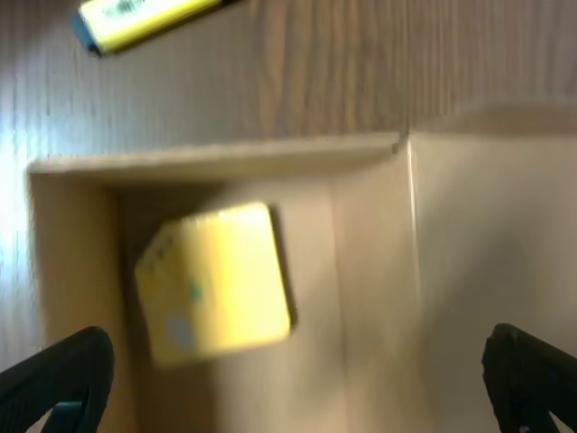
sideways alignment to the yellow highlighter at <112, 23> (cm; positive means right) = -10
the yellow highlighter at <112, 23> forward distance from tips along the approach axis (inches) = 6
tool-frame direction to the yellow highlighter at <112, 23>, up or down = up
